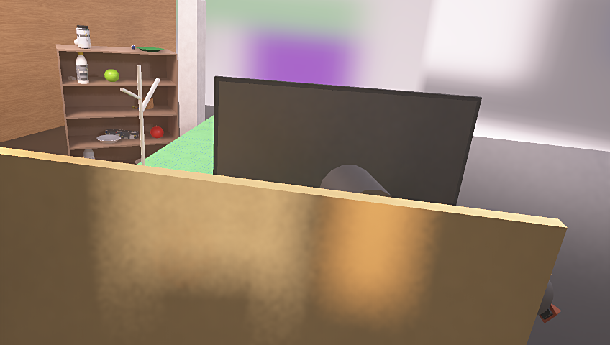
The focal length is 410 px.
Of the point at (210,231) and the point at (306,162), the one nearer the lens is the point at (210,231).
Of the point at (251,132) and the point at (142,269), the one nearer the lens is the point at (142,269).
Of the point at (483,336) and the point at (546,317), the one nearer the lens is the point at (483,336).
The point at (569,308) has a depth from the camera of 205.3 cm.
